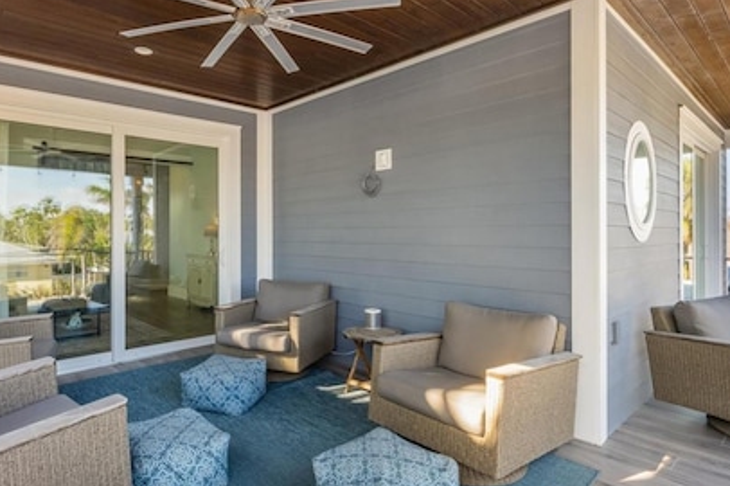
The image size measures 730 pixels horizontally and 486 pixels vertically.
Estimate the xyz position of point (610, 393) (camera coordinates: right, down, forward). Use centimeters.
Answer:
(154, 95, 306)

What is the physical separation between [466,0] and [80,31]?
2.73m

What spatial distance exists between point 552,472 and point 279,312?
2638mm

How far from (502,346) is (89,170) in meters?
3.88

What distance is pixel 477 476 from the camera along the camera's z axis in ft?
7.88

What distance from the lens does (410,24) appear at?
3248 mm

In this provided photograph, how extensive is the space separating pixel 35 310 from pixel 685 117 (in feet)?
20.7

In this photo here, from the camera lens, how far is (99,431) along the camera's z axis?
67.8 inches

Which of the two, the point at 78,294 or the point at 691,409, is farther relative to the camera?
the point at 78,294

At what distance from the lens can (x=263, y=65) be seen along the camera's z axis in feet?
12.8

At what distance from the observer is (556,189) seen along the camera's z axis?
304 centimetres

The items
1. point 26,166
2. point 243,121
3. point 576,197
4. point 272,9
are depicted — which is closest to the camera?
point 272,9

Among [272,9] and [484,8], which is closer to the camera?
[272,9]

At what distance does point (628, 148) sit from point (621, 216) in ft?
1.61

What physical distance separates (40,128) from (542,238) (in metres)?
4.24

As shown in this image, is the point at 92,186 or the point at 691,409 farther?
the point at 92,186

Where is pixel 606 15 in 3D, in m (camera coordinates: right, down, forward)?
(1.48, -1.41, 2.96)

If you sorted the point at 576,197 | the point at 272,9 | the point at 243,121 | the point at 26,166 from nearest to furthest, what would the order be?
the point at 272,9 < the point at 576,197 < the point at 26,166 < the point at 243,121

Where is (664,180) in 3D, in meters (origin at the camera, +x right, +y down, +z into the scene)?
(2.45, -0.52, 4.00)

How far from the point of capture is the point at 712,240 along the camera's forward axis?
632 cm

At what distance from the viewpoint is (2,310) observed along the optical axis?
3626 mm

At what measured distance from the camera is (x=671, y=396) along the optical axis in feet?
10.4

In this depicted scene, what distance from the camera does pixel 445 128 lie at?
11.9ft
